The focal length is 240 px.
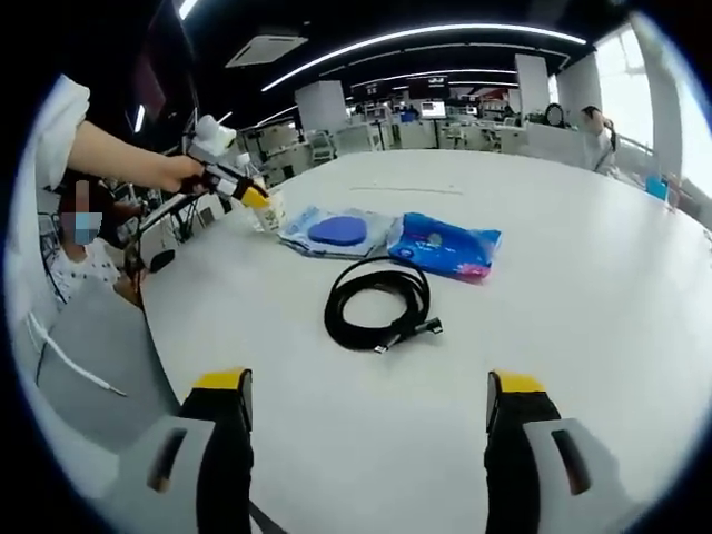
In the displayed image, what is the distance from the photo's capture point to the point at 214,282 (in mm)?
349

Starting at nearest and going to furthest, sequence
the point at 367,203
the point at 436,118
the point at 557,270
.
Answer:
the point at 557,270 < the point at 367,203 < the point at 436,118

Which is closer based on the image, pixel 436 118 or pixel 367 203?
pixel 367 203

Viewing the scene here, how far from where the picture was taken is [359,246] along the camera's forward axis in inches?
13.04

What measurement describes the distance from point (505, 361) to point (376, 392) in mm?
109

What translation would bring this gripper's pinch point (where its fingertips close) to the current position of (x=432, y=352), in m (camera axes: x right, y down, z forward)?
(0.044, 0.013, 0.056)

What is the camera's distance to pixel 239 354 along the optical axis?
0.21 meters

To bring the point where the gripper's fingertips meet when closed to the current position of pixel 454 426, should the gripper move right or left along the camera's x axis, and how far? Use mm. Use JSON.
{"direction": "right", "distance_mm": 50}

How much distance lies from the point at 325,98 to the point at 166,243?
15.606 ft

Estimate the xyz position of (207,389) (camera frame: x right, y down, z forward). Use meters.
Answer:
(-0.070, 0.053, 0.076)

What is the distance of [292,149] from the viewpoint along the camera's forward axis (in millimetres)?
3976

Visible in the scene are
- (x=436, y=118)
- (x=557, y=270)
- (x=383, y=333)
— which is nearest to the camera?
(x=383, y=333)

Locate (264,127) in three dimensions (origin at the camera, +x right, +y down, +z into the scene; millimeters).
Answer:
(-2455, -3451, 4487)

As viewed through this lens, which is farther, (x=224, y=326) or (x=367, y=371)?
(x=224, y=326)

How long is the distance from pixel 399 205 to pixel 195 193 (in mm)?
393

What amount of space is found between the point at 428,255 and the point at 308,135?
4.57 meters

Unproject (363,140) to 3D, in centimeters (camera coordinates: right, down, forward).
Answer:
(-3.6, -162.6, 261.5)

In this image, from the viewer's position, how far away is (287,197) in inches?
26.73

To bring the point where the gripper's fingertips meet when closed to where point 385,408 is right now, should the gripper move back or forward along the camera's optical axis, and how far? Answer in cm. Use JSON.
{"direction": "forward", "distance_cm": 2.3}

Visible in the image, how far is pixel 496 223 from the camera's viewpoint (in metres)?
0.33

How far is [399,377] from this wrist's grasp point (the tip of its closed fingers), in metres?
0.06

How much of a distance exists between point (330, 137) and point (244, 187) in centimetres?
373.4

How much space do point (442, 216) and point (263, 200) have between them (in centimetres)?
31.7

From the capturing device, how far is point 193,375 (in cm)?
19.3

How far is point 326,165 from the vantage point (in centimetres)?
102.3

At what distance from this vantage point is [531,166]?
0.61 m

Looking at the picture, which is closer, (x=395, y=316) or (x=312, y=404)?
(x=312, y=404)
